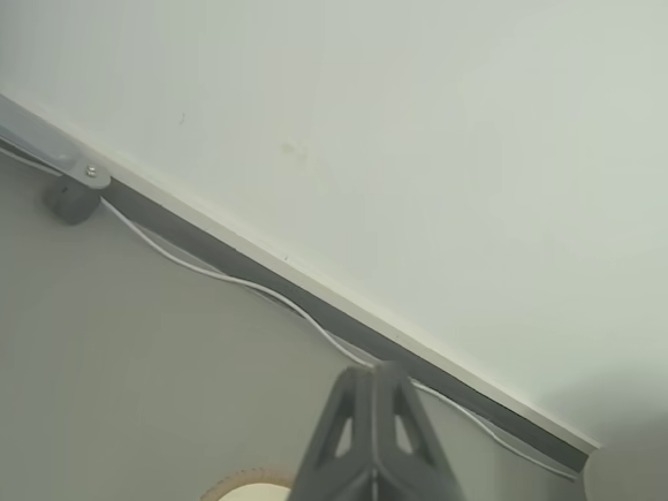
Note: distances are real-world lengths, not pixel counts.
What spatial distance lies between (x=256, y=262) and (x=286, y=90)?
0.241 m

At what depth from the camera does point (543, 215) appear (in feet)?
2.271

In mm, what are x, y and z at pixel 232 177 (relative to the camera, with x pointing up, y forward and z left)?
(91, 761, 129)

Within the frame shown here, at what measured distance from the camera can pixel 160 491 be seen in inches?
21.63

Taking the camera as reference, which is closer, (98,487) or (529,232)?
(98,487)

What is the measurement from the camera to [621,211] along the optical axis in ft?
2.185

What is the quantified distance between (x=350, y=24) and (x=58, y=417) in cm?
50.1

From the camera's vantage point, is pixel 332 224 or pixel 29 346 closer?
pixel 29 346

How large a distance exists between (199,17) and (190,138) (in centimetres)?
14.3

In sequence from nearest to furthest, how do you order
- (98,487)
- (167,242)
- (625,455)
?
(98,487), (625,455), (167,242)

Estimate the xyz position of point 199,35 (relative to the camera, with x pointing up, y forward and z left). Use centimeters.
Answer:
(23.4, 67.0, 14.5)

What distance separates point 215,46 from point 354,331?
0.417 meters

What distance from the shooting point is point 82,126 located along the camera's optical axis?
2.511ft

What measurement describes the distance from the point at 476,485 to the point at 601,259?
0.364 meters

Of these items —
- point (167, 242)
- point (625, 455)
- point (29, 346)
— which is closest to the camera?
point (29, 346)

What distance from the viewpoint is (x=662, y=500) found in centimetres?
59.0

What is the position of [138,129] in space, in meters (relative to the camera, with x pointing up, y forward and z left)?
(0.148, 0.752, 0.241)

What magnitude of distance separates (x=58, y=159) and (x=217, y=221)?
20.1 centimetres

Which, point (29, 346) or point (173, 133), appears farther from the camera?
point (173, 133)

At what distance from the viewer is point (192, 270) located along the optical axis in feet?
2.633

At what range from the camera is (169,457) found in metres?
0.581

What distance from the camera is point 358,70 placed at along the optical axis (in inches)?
25.64

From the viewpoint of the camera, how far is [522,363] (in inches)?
32.48
